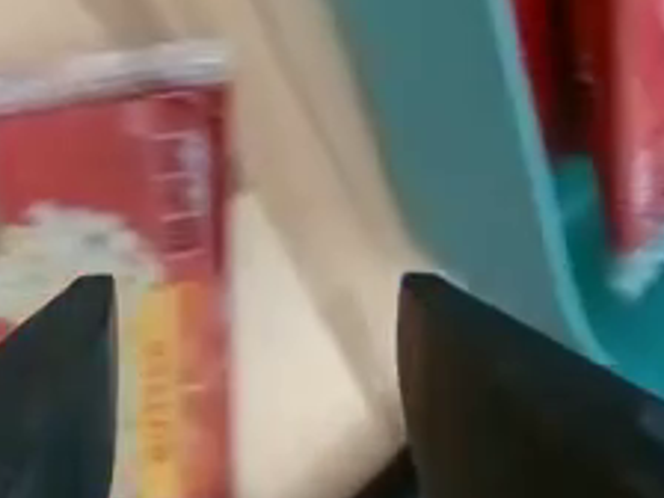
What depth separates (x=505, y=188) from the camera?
22.9cm

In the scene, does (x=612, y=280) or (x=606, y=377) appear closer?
(x=606, y=377)

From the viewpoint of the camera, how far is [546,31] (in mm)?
249

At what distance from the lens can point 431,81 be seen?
23.2 centimetres

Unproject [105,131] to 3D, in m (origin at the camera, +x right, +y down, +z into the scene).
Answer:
(-0.052, -0.026, 0.213)

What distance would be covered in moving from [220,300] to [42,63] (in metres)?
0.075

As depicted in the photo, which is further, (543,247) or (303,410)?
(303,410)

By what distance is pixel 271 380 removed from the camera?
275 millimetres

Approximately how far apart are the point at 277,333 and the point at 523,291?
6.7 centimetres

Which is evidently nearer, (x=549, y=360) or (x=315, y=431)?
(x=549, y=360)

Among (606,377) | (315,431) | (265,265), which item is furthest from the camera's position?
(315,431)

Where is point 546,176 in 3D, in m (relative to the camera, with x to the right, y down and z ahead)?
(0.045, -0.016, 0.216)

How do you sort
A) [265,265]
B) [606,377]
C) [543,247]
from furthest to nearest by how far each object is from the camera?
1. [265,265]
2. [543,247]
3. [606,377]

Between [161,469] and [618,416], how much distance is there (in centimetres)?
18.5

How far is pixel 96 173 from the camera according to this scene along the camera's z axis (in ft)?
0.699

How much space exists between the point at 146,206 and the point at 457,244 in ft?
0.298

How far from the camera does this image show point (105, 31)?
0.215m

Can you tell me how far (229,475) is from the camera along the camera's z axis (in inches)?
10.31

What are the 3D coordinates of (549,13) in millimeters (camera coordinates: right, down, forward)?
(54, -60, 248)

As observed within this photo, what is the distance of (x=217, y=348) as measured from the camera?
247 mm

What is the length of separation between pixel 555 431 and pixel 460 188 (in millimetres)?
176

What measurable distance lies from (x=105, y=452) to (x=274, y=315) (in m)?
0.176

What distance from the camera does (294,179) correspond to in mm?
260
